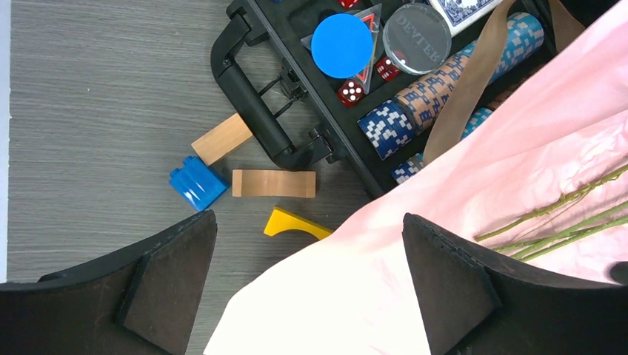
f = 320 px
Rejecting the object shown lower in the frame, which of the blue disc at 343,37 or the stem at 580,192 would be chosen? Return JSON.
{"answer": "the blue disc"}
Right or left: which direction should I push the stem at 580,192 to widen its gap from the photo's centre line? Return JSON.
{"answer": "right"}
